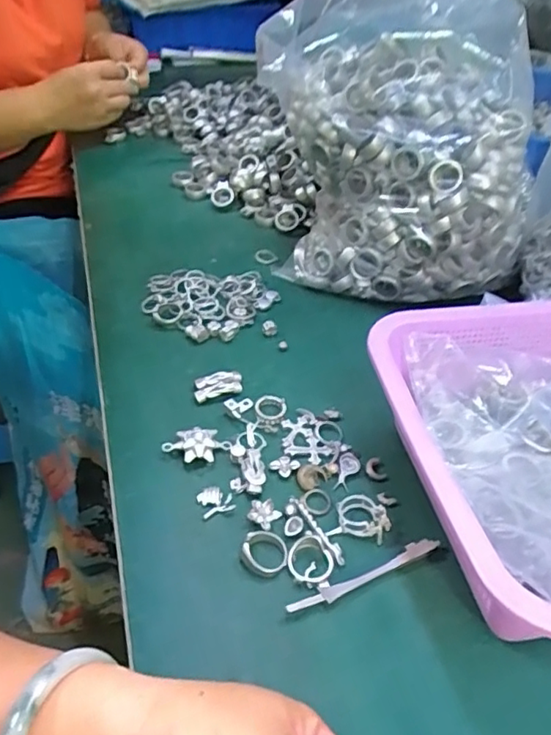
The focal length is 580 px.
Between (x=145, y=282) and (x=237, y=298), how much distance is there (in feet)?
0.305

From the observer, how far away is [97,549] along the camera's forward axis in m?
0.869

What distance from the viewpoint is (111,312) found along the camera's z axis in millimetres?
510

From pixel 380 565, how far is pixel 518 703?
0.306ft

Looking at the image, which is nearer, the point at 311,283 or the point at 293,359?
the point at 293,359

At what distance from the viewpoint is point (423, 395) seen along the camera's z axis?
39.0cm

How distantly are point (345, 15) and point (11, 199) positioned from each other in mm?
571

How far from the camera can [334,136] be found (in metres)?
0.479

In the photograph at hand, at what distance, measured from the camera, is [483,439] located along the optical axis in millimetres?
367

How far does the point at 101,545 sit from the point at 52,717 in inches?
27.04

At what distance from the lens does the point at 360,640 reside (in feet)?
1.000

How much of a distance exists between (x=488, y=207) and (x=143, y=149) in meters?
0.500

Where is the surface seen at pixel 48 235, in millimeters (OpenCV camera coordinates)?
(-292, -170, 746)

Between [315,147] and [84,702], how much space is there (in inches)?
17.18

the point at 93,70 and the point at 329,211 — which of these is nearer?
the point at 329,211

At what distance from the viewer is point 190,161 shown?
0.736 meters

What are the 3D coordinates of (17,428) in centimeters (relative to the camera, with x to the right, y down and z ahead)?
(-37.6, 8.8, 84.4)

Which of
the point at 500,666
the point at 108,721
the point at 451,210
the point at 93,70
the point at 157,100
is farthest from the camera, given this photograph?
the point at 157,100

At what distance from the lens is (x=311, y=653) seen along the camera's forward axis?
0.299 metres

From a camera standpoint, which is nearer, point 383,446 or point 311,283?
point 383,446

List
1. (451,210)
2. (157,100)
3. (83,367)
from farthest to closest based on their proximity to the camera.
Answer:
(157,100) > (83,367) > (451,210)

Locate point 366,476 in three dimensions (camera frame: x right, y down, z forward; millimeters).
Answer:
(61, 73, 387)

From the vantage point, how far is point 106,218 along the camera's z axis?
636mm
